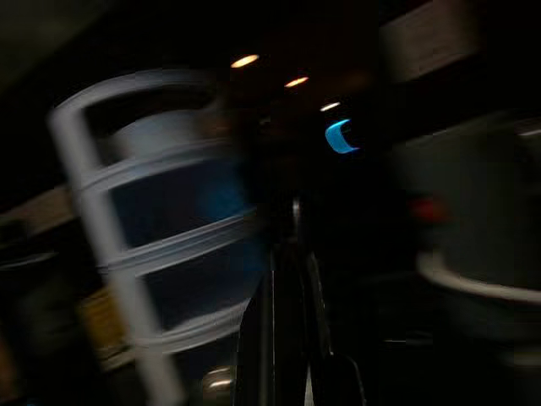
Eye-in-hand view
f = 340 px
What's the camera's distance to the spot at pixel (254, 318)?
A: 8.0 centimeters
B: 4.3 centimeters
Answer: A: 8.0 centimeters
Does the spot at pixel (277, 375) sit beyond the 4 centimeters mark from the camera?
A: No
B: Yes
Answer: B: Yes
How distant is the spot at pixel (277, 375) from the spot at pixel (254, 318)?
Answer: 1.5 centimeters
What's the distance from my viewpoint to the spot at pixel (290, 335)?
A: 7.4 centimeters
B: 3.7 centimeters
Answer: A: 7.4 centimeters
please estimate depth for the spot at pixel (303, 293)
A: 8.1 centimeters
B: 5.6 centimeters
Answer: A: 8.1 centimeters
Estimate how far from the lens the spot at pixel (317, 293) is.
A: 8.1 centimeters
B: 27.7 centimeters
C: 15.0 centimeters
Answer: A: 8.1 centimeters
